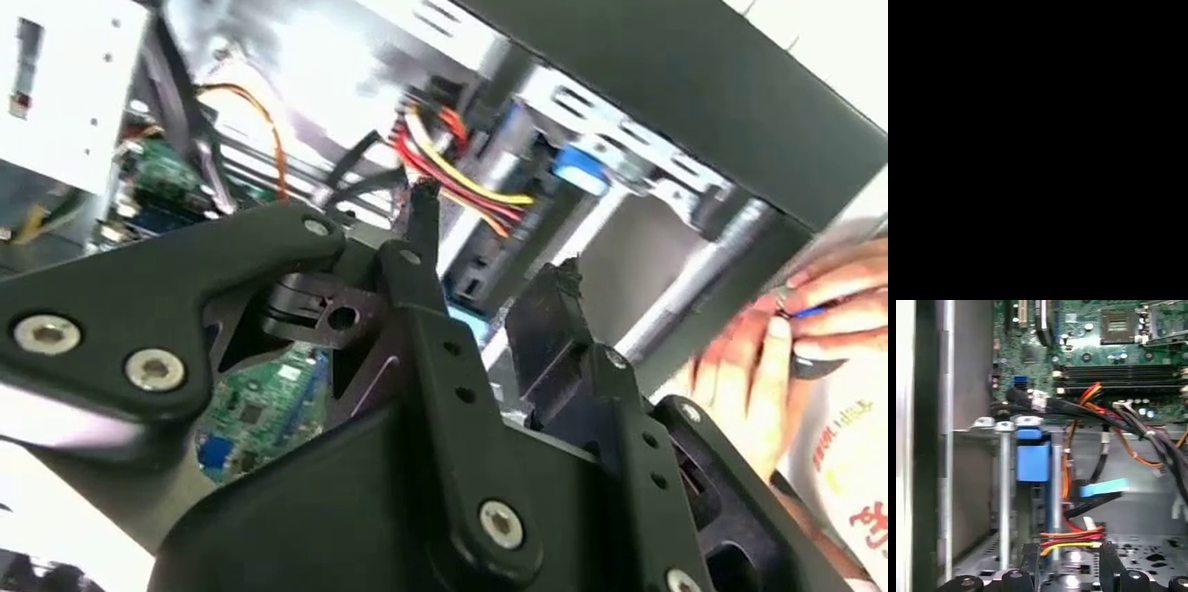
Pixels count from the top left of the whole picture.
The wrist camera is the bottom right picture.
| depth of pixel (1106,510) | 0.35 meters. |
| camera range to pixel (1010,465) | 0.21 meters. |
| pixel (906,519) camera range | 0.39 meters. |
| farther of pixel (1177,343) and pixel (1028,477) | Pixel (1177,343). |
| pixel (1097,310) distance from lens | 0.33 meters. |
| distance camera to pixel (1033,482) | 0.21 meters. |
